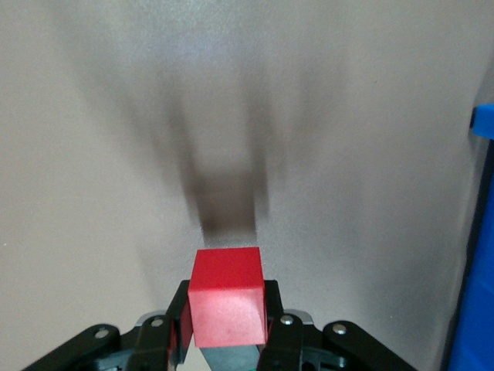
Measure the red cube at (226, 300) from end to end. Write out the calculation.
True size ≈ 4.7 cm
Edge pixels: (223, 248), (230, 346)
Size in the image = sqrt((230 - 223)^2 + (346 - 248)^2) = 98 px
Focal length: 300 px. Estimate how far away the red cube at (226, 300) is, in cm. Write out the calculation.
Depth = focal length * true size / size in the image = 300 * 4.7 / 98 = 14.4 cm
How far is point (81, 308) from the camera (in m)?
0.213
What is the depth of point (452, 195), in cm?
19.6
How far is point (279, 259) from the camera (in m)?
0.206
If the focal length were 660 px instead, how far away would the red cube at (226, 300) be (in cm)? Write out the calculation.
Depth = focal length * true size / size in the image = 660 * 4.7 / 98 = 31.7 cm
